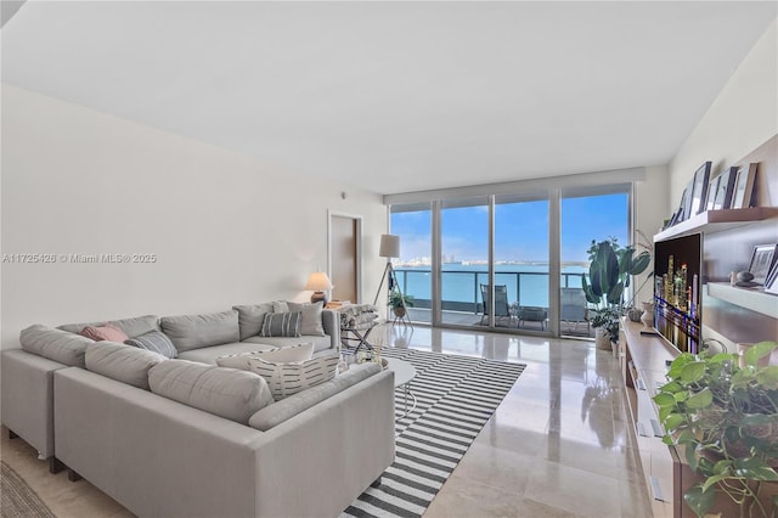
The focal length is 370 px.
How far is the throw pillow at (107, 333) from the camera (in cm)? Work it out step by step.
Opposite edges: (80, 333), (128, 336)
True span ≈ 35.1 cm
Apparent span = √((128 − 80)² + (336 − 333)²) = 48 px
Distance = focal length × true span ÷ apparent span = 370 × 35.1 ÷ 48 = 270.6 cm
